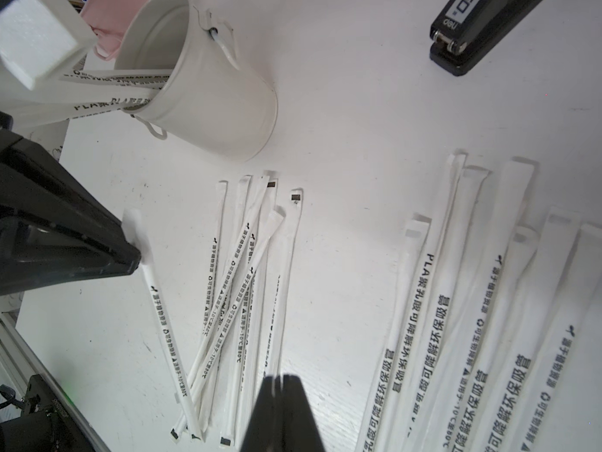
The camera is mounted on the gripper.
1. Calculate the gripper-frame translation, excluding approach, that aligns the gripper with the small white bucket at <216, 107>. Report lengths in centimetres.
5.0 cm left and 6.2 cm up.
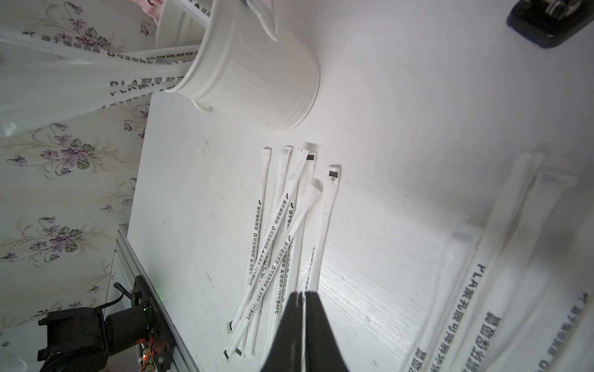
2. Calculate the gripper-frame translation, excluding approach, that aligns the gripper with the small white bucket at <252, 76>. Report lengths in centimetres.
3.6 cm left and 8.5 cm up.
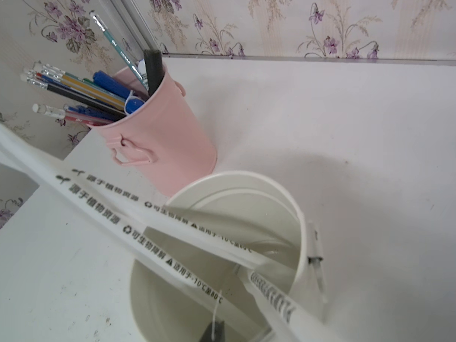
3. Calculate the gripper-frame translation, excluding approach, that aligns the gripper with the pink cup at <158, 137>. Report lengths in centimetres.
9.6 cm left and 2.1 cm up.
